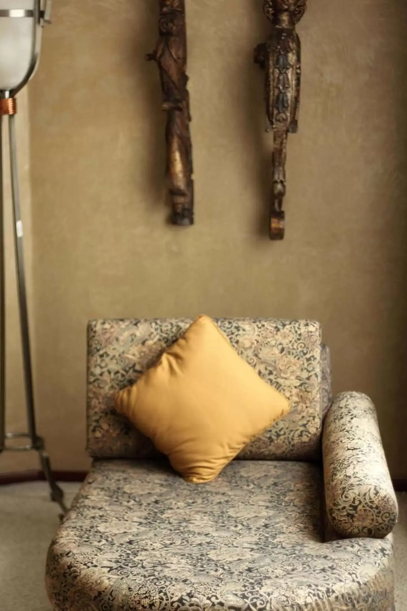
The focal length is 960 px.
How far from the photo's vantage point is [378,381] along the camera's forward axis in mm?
3904

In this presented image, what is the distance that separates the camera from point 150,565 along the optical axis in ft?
7.63

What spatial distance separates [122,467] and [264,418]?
0.48 meters

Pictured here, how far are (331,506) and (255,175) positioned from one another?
168 cm

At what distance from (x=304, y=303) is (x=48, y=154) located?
1201mm

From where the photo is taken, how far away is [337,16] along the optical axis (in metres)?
3.71

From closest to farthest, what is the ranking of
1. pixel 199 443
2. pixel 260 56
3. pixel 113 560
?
pixel 113 560
pixel 199 443
pixel 260 56

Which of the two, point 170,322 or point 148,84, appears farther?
point 148,84

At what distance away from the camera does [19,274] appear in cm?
358

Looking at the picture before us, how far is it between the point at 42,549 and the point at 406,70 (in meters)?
2.26

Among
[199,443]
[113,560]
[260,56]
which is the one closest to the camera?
[113,560]

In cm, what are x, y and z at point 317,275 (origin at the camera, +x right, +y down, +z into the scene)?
(46, -12, 387)

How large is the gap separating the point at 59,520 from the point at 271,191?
1.53 metres

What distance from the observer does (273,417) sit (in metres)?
3.00

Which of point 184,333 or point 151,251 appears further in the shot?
point 151,251

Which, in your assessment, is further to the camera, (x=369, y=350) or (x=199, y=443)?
(x=369, y=350)

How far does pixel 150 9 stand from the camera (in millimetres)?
3761

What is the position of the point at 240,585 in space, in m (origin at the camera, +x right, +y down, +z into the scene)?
(0.09, 0.65, 2.21)

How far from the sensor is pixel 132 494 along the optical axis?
9.26ft

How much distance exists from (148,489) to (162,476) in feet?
0.37

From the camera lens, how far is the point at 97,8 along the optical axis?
12.4ft

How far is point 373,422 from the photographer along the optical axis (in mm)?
3018

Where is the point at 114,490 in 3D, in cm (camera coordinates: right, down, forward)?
(-27, 56, 285)
